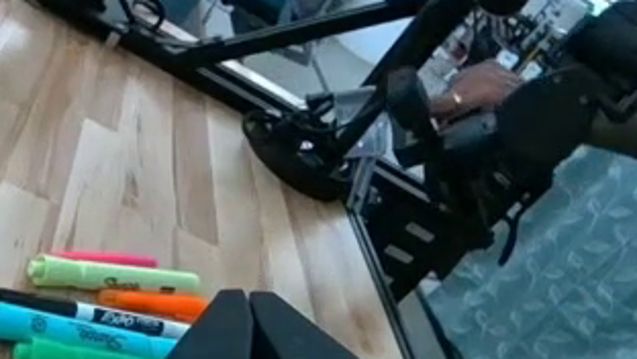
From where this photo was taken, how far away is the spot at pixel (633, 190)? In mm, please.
2654 mm
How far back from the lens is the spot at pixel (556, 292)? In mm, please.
2783 mm
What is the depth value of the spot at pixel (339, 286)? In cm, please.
61.2 cm
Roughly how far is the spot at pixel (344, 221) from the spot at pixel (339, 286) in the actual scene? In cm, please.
14.5 cm
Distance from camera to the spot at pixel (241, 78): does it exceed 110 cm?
no
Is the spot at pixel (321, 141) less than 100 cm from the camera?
yes
